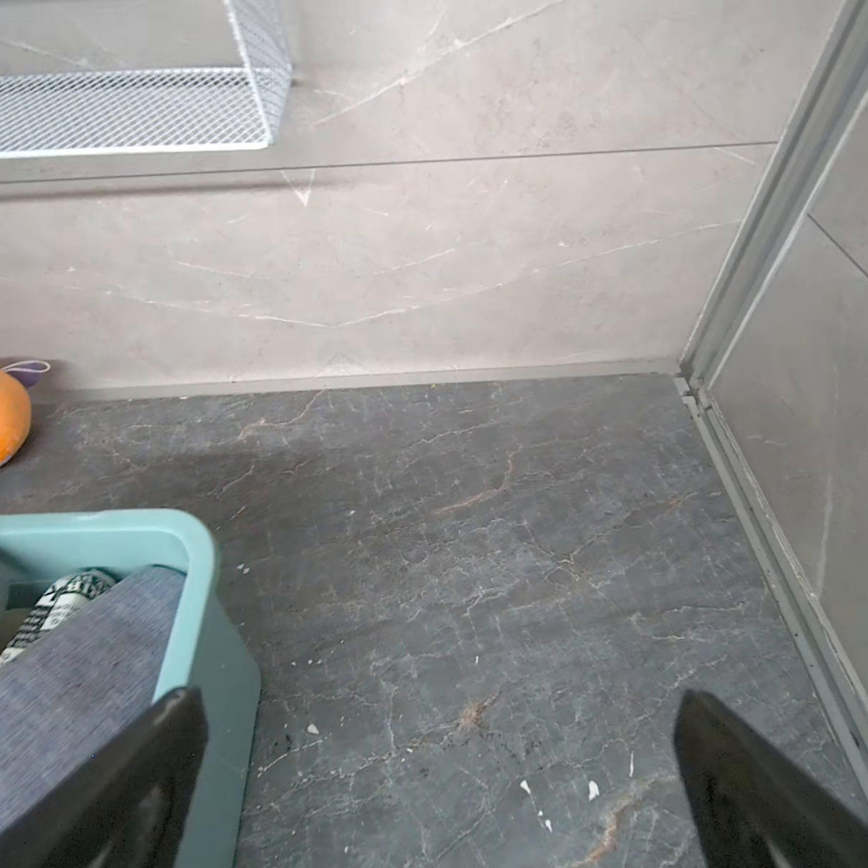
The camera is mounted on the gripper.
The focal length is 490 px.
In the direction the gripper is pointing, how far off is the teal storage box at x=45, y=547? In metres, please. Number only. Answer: 0.160
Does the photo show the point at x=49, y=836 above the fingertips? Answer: no
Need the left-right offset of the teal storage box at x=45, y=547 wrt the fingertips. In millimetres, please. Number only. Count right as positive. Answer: -233
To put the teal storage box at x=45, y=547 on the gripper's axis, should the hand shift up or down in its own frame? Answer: down
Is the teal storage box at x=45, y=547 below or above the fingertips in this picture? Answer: above
